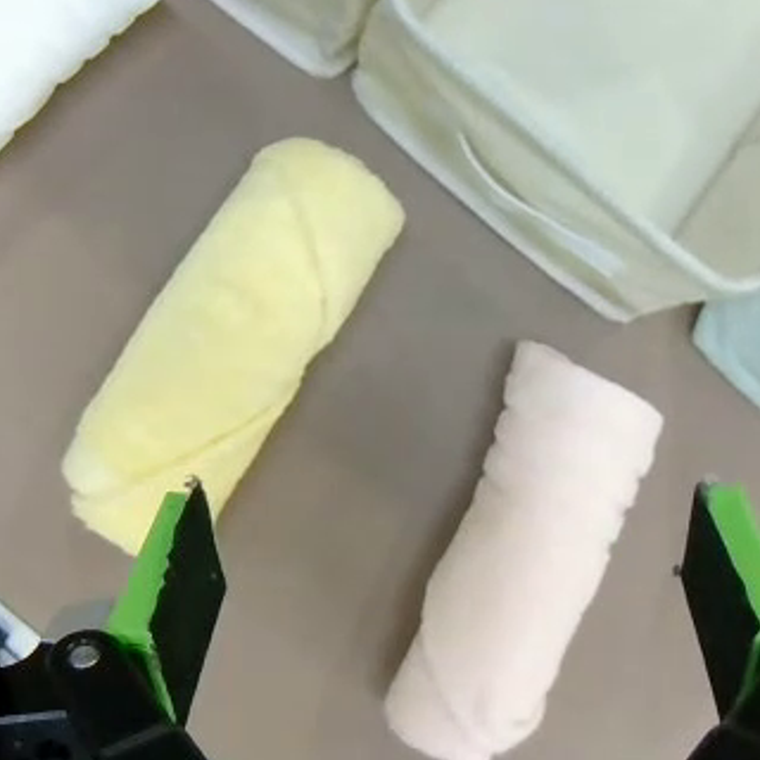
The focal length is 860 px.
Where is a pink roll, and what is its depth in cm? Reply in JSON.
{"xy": [526, 552], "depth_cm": 41.1}
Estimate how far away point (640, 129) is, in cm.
51.2
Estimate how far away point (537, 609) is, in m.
0.404
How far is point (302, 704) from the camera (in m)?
0.451
